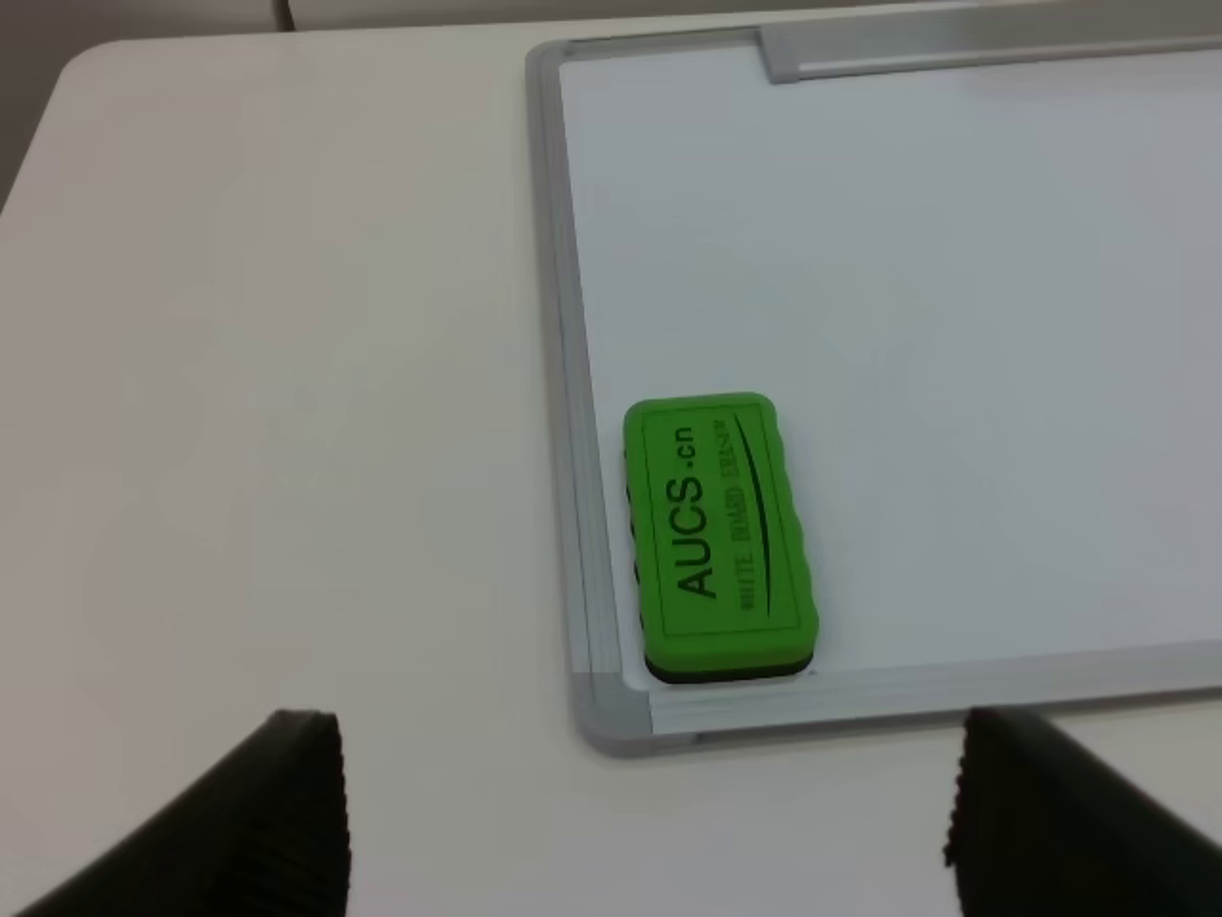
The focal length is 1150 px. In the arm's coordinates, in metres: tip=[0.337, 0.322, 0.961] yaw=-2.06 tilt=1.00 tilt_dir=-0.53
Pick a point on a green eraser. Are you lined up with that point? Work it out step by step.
Green eraser: pixel (724, 541)
Going straight down, the gripper lands: below the picture
Offset right in the picture ≈ 0.048 m
Offset up in the picture ≈ 0.159 m
Picture right, in the arm's axes = (cos(yaw), sin(yaw)) = (cos(-2.06), sin(-2.06)) = (-0.470, -0.883)
Picture up, in the arm's axes = (-sin(yaw), cos(yaw)) = (0.883, -0.470)
Move = offset right × picture right + offset up × picture up = 0.048 × (-0.470, -0.883) + 0.159 × (0.883, -0.470) = (0.118, -0.117) m
Goal = tip + move = (0.337, 0.322) + (0.118, -0.117) = (0.455, 0.205) m
Length of the move = √(0.118² + (-0.117)²) = 0.166 m
Lined up (within 0.02 m)? 0.166 ≥ 0.02, so no
